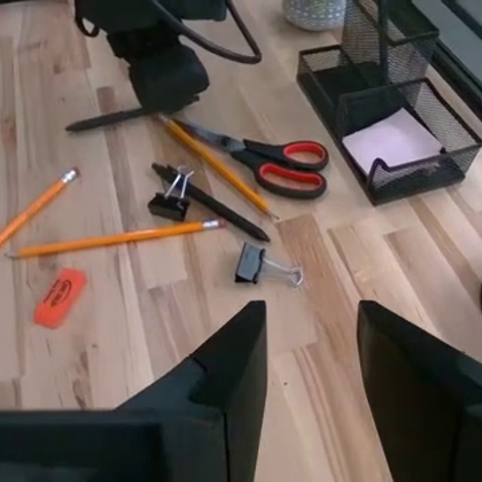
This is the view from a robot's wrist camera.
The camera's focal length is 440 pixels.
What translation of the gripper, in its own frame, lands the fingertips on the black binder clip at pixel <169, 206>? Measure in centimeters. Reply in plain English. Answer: Measured from the fingertips in the tool frame, the black binder clip at pixel <169, 206> lies 10.9 cm to the left, 5.3 cm down and 28.4 cm forward.
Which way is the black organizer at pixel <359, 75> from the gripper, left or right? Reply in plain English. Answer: Right, I think.
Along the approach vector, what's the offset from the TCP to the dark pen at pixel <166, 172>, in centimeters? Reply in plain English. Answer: 32.1 cm in the pointing direction.
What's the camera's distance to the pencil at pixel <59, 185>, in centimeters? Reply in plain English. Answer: Looks like 40.7 cm.
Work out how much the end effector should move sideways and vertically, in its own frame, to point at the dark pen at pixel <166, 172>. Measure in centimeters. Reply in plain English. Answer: The sideways and vertical offset from the gripper's axis to the dark pen at pixel <166, 172> is 11.8 cm to the left and 2.8 cm down.
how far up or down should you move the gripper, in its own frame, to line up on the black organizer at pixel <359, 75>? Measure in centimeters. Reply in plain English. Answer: The gripper's vertical error to the black organizer at pixel <359, 75>, expressed in its own frame, is 6.0 cm up.
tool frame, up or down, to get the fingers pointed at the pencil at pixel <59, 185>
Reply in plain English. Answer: To aim directly at the pencil at pixel <59, 185>, the end effector must shift, in its own frame, down.
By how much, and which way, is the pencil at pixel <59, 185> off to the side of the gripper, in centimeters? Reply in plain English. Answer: 21.6 cm to the left or so.
